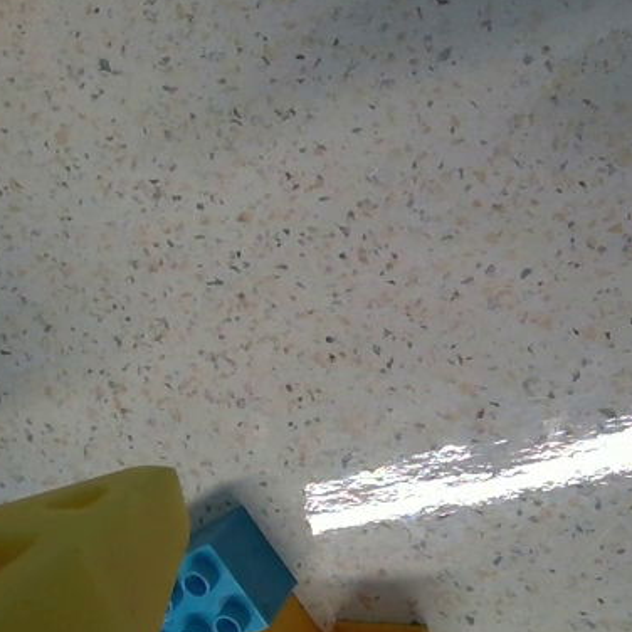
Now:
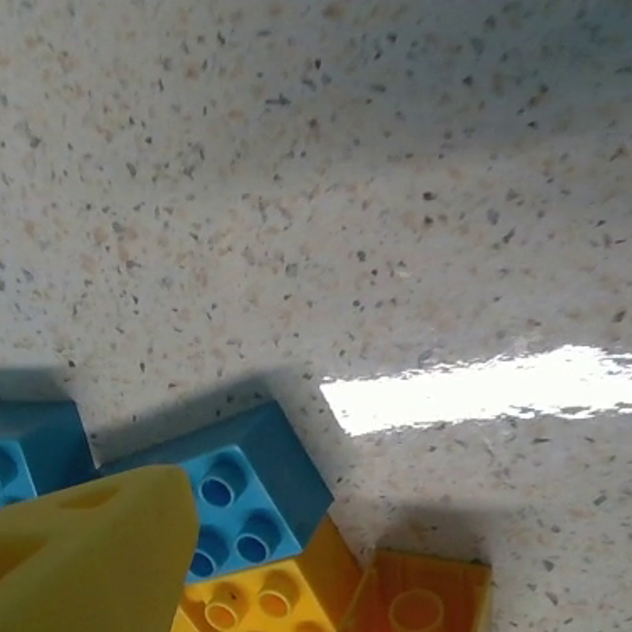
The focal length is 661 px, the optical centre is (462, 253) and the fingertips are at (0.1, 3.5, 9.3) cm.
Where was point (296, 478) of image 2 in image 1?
[261, 567]
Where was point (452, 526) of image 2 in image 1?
[391, 595]
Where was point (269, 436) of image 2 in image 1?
[236, 535]
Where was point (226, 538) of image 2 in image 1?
[207, 621]
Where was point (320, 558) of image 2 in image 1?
out of view
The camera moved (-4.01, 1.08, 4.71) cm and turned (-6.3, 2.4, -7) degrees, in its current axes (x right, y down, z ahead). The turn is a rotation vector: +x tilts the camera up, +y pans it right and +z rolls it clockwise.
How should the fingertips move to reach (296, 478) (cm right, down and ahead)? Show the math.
Match in image 1: (261, 567)
Lens distortion: small
Without the rotation = (261, 567) rotated by (6.3, -2.4, 7) degrees = (208, 459)
Shift in x = 208 − 296 = -88 px
Pixels from centre = 208 − 462 = -254 px
Depth = (focal length × move right − pixels from centre × move ahead) ÷ shift = (661 × (-4.01) − (-254) × 4.71) ÷ (-88) = (-2650.61 − (-1196.34)) ÷ (-88) = -1454.27 ÷ (-88) = 16.5 cm
Right of the camera = (x − centre x) × depth ÷ focal length = (296 − 462) × 16.5 ÷ 661 = -4.1 cm
Down from the camera = (y − centre y) × depth ÷ focal length = (478 − 253) × 16.5 ÷ 661 = 5.6 cm
Offset = (right, down, depth) − fingertips = (-4.1, 5.6, 16.5) − (0.1, 3.5, 9.3) = (-4.2, 2.1, 7.2) cm
Would the fingertips close on that exact spot? no
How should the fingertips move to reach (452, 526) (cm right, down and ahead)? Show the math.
Match in image 1: (391, 595)
Lens distortion: small
Without the rotation = (391, 595) rotated by (6.3, -2.4, 7) degrees = (332, 497)
Shift in x = 332 − 452 = -120 px
Pixels from centre = 332 − 462 = -130 px
Depth = (focal length × move right − pixels from centre × move ahead) ÷ shift = (661 × (-4.01) − (-130) × 4.71) ÷ (-120) = (-2650.61 − (-612.3)) ÷ (-120) = -2038.31 ÷ (-120) = 17.0 cm
Right of the camera = (x − centre x) × depth ÷ focal length = (452 − 462) × 17.0 ÷ 661 = -0.3 cm
Down from the camera = (y − centre y) × depth ÷ focal length = (526 − 253) × 17.0 ÷ 661 = 7.0 cm
Offset = (right, down, depth) − fingertips = (-0.3, 7.0, 17.0) − (0.1, 3.5, 9.3) = (-0.4, 3.5, 7.7) cm
Would the fingertips close on that exact spot? no
